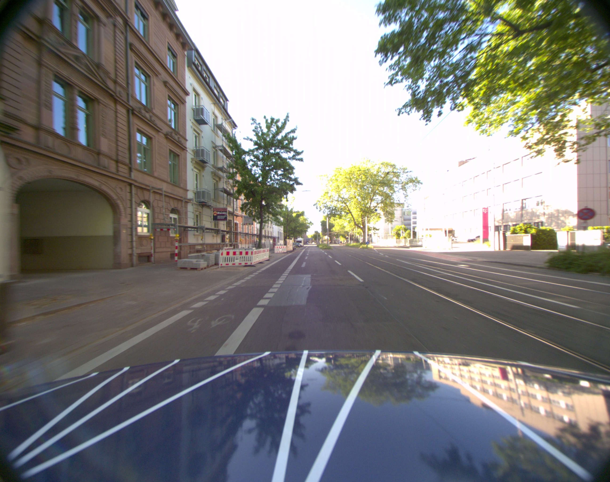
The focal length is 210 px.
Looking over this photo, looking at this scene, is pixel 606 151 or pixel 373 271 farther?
pixel 606 151

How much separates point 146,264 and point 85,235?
117 inches

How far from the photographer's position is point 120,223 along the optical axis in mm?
10522

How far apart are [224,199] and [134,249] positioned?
10.3 m

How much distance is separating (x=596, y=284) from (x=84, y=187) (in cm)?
1895

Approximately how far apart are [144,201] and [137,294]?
25.4 feet

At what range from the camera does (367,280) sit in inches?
319

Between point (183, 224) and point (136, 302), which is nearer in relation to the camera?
point (136, 302)

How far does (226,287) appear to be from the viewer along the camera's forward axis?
8.52 meters

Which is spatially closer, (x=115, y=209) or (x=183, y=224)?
(x=115, y=209)

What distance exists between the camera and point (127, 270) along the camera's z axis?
10.8 m

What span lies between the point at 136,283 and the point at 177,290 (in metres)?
2.11

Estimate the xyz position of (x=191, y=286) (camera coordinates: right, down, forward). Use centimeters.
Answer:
(-422, 158, 786)

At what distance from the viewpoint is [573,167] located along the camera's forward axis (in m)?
37.3

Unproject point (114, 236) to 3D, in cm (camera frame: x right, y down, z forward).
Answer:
(-936, -32, 1044)

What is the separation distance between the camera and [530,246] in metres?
23.6

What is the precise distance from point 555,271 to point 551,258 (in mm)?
2417

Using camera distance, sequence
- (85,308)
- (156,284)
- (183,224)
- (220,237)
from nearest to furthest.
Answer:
(85,308), (156,284), (183,224), (220,237)

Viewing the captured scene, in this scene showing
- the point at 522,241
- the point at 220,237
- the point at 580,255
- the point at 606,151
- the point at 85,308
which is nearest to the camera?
the point at 85,308

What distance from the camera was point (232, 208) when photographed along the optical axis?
81.8 feet

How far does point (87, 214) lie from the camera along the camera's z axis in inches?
419

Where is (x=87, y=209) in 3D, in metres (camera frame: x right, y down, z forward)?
(-10.86, -1.68, 10.63)

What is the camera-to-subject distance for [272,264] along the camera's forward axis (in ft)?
52.2
